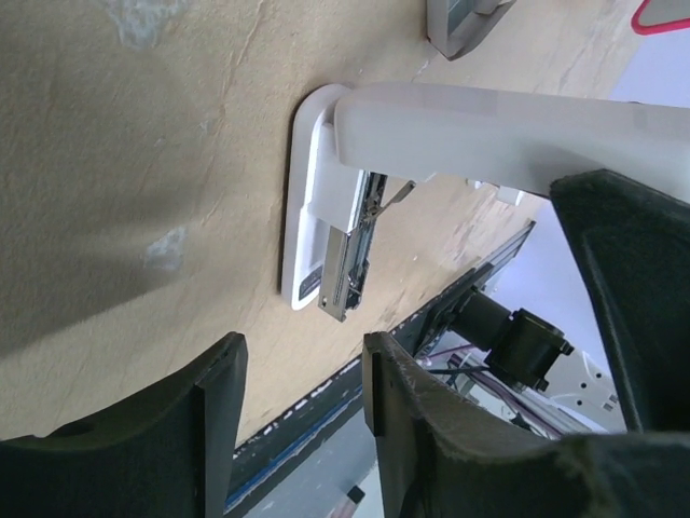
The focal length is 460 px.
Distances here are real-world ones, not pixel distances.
Operator: how far the spot at pixel (474,340) from the spot at pixel (357,200)
Round it. Tell me briefly.
Robot: Close to 47 centimeters.
Operator: Is the spot at pixel (72,237) farther from the camera than the spot at pixel (207,212), or is it the other way around? Answer in a sentence.
Robot: The spot at pixel (207,212) lies farther out.
Operator: What's the distance to the spot at pixel (413,147) from the camera position? Round it. Answer in a sentence.
Robot: The spot at pixel (413,147) sits about 13 centimeters away.
Operator: Taking 20 centimeters as the threshold, is the spot at pixel (122,296) beyond it from the camera?
Robot: no
Operator: Compute the depth of the spot at pixel (474,340) in camera coordinates. Round it. Tell me briefly.
Robot: 58 centimeters.
Operator: Range to the spot at pixel (357,200)? Round it. Answer in a sentence.
Robot: The camera is 16 centimeters from the spot at pixel (357,200).
Operator: Can you tell how far the spot at pixel (297,65) is from the camera? Round it. Answer in a sentence.
Robot: Its depth is about 14 centimeters.
